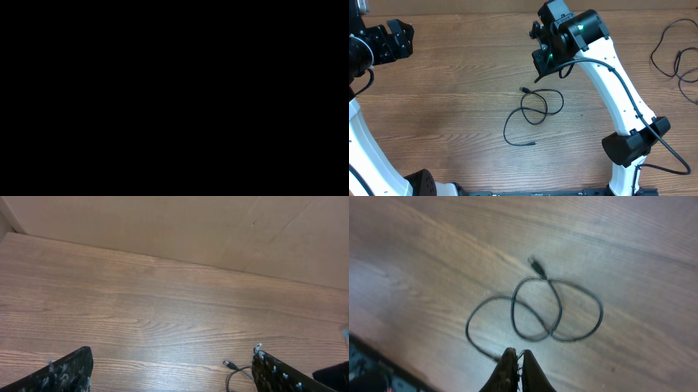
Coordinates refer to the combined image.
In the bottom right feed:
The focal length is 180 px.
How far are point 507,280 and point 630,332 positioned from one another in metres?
0.243

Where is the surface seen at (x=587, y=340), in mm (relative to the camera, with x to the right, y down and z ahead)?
(123, 88, 330)

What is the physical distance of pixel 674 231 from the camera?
0.907 ft

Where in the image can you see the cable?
(558, 313)

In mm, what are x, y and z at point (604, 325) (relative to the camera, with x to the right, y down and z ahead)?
(150, 58, 320)

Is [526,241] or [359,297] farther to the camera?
[359,297]

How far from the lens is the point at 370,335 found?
453mm

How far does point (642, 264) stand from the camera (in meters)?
0.293

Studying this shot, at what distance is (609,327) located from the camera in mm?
318

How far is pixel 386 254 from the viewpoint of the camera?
0.405 meters

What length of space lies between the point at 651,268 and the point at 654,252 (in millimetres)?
27

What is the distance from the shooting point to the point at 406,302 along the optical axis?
0.411 metres

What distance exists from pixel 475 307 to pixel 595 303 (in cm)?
23.6

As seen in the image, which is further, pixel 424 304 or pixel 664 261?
pixel 424 304

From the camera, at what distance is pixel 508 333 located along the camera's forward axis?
0.364 meters

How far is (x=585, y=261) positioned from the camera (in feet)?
1.023

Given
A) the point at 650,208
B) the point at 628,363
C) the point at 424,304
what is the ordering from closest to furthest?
the point at 650,208 < the point at 628,363 < the point at 424,304

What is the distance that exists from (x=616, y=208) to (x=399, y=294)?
1.588 feet
